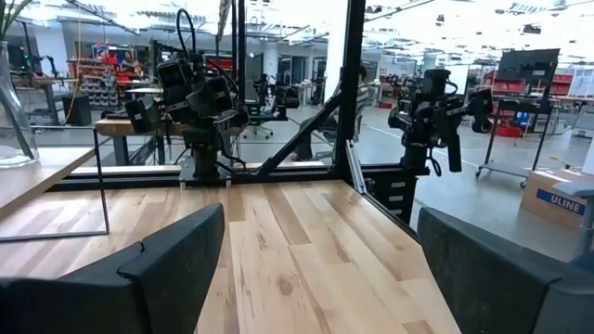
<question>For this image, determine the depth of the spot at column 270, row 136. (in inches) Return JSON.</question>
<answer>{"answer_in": 167.6}</answer>
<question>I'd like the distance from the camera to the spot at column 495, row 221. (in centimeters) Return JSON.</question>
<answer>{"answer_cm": 258.0}</answer>
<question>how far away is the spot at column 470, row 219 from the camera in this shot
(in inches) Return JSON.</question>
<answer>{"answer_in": 102.5}</answer>
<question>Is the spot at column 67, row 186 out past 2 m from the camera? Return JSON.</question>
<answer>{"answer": false}</answer>
